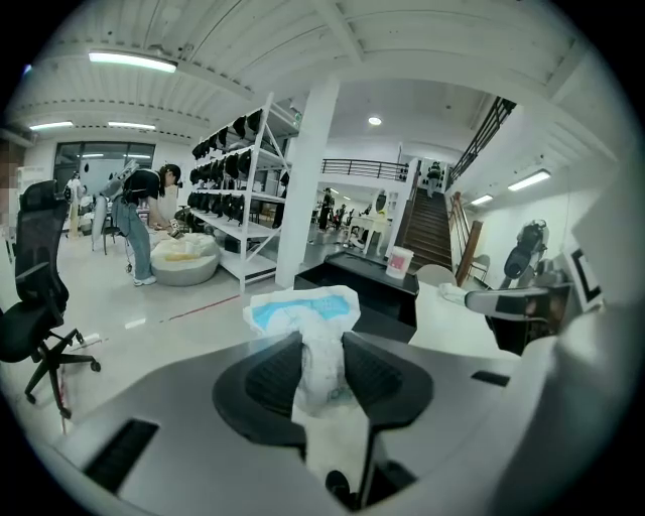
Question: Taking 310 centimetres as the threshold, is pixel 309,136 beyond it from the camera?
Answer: no

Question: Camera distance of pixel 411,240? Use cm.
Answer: 363.5

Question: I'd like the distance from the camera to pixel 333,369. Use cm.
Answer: 9.1

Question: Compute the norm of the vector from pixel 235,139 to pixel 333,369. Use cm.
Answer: 228.6

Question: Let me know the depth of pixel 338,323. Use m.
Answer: 0.108

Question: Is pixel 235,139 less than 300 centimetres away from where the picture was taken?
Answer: yes

